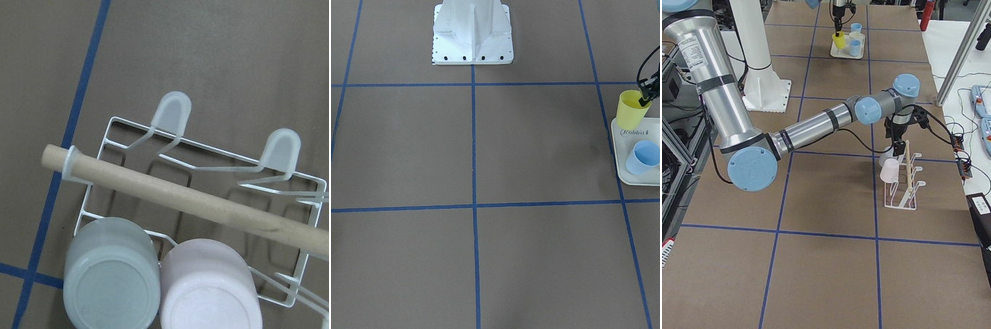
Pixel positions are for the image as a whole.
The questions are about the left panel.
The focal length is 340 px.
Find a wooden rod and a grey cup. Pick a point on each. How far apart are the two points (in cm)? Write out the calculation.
Wooden rod: at (188, 199), depth ≈ 18.5 cm
Grey cup: at (111, 290), depth ≈ 19.7 cm
Offset across the image ≈ 6.8 cm
Depth offset = 19.7 − 18.5 = 1.2 cm
Distance = √(offset across the image² + depth offset²) = √(6.8² + 1.2²) = 6.9 cm
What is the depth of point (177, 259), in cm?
23.3
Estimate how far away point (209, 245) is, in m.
0.251
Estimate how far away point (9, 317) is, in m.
0.354
